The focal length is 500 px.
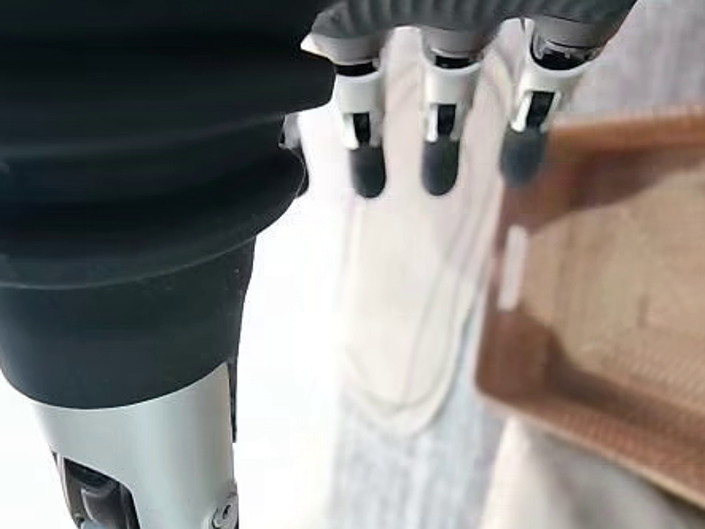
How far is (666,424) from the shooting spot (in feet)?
1.418

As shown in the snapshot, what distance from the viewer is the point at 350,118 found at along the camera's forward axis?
0.466 feet

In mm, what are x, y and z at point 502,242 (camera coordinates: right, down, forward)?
(152, -22, 505)

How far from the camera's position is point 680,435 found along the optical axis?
0.417m

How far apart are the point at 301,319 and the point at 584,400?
0.968m

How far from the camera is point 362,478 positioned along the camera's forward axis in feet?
3.527

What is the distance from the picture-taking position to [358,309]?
3.724 feet

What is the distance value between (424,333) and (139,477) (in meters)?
0.887

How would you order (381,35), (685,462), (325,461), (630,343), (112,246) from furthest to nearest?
(325,461) → (630,343) → (685,462) → (381,35) → (112,246)

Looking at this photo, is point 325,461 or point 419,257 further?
point 325,461

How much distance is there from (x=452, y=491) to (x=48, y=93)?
914 millimetres

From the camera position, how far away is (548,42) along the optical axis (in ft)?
0.414

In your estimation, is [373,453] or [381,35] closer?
[381,35]

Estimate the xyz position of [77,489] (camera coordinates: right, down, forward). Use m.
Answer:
(-0.036, 0.029, 0.064)

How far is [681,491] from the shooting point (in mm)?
334

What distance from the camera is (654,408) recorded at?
447 millimetres

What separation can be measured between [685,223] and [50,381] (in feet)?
1.744

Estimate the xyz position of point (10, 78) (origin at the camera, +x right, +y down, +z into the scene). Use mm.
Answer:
(-29, -16, 46)

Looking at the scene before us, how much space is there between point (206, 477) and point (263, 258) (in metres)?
1.595

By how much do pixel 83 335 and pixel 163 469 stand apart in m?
0.023

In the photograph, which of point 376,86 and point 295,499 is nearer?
point 376,86

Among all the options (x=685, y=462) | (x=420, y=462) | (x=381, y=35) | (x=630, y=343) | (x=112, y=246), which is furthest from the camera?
(x=420, y=462)

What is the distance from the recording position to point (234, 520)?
8.1 cm
